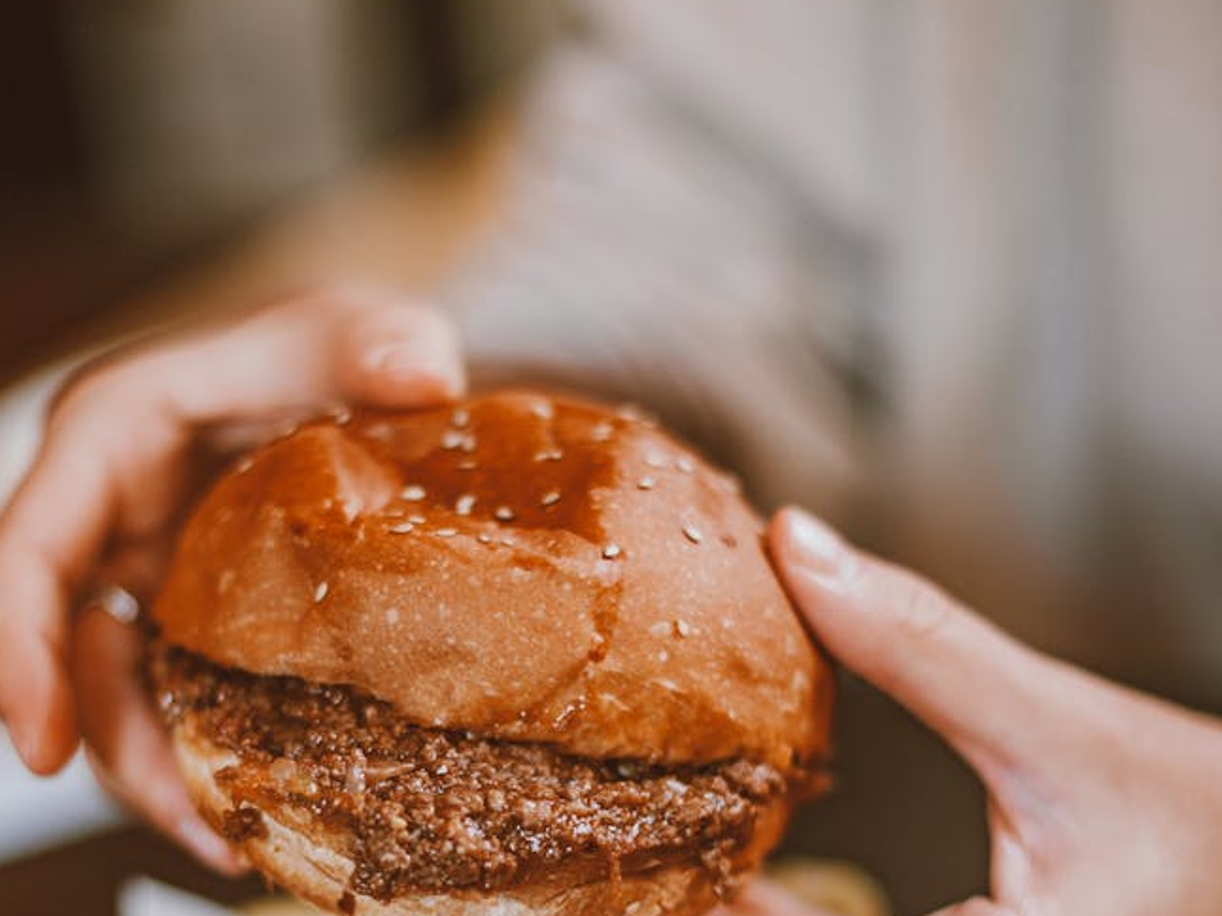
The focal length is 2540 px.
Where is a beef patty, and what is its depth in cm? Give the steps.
Location: (452, 788)
Endpoints: (165, 718), (739, 845)
Apparent size = √((739 − 165)² + (845 − 718)²) = 588 px
Actual size ≈ 10.1 cm
Distance from the camera = focal length × actual size / apparent size = 2540 × 10.1 / 588 = 43.6 cm
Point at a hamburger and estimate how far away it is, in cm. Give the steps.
Location: (488, 671)
Endpoints: (157, 612), (826, 735)
Apparent size = √((826 − 157)² + (735 − 612)²) = 680 px
Actual size ≈ 11.7 cm
Distance from the camera = focal length × actual size / apparent size = 2540 × 11.7 / 680 = 43.7 cm
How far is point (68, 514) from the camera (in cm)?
51.1
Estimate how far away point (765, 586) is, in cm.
45.2
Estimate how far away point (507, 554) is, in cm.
43.0
